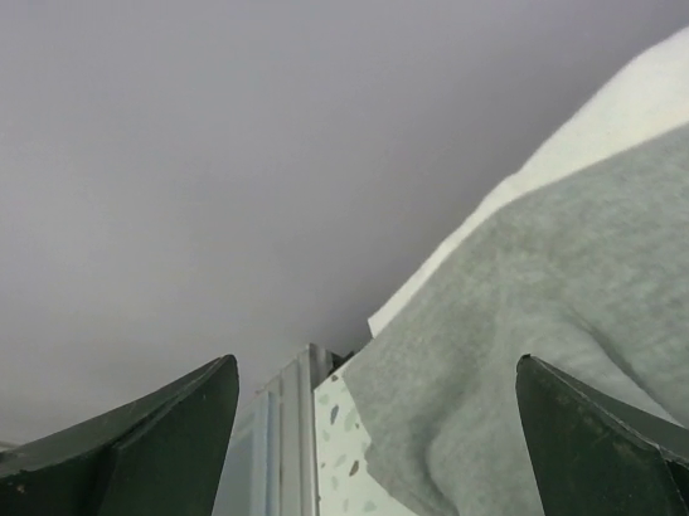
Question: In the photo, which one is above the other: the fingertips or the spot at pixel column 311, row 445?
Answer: The fingertips.

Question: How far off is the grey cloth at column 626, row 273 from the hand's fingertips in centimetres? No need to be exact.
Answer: Approx. 8cm.

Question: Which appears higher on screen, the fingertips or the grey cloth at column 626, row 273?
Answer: The grey cloth at column 626, row 273.

